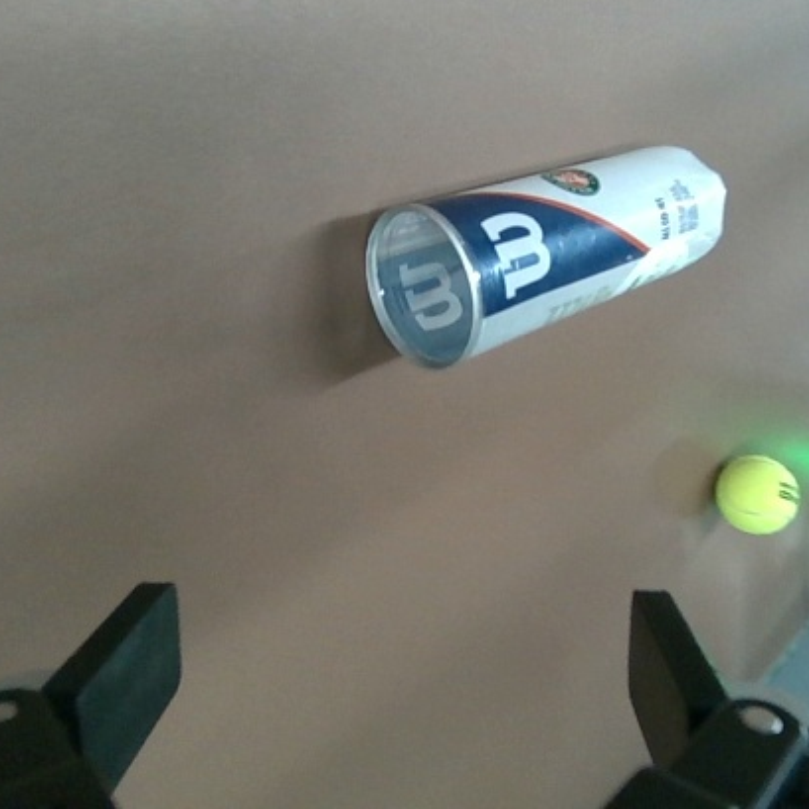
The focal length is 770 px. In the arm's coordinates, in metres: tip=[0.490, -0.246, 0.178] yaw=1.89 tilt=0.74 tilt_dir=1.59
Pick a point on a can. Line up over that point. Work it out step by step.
Can: pixel (483, 266)
Going straight down, the gripper lands at: (113, 406)
Error right in the image: about 0.135 m
Error up in the image: about 0.045 m
Image right, in the arm's axes = (cos(yaw), sin(yaw)) = (cos(1.89), sin(1.89)) = (-0.314, 0.949)
Image up, in the arm's axes = (-sin(yaw), cos(yaw)) = (-0.949, -0.314)
Move = error right * image right + error up * image up = 0.135 * (-0.314, 0.949) + 0.045 * (-0.949, -0.314) = (-0.085, 0.114) m
New position = tip + move = (0.490, -0.246) + (-0.085, 0.114) = (0.405, -0.132) m
Distance to move = sqrt((-0.085)^2 + 0.114^2) = 0.142 m
Lined up already (within 0.02 m)? 0.142 >= 0.02, so no
